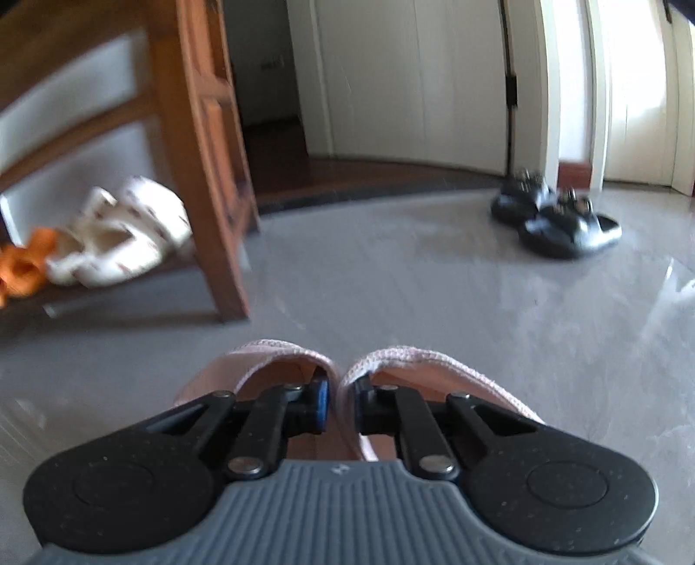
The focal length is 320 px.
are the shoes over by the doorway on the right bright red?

no, they're black

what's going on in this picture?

a gripper is facing a pair of pinkish slippers on a shiny grey floor, with a wooden rack holding footwear on the left and more footwear near some white doors at the back.

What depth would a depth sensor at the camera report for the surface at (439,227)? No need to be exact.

It's about 52 cm away.

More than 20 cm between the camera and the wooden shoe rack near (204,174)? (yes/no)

Yes.

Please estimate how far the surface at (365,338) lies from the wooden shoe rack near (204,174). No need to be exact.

It's about 23 cm.

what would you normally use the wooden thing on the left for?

it's normally used for storing shoes.

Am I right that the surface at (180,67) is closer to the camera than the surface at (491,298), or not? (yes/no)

Yes.

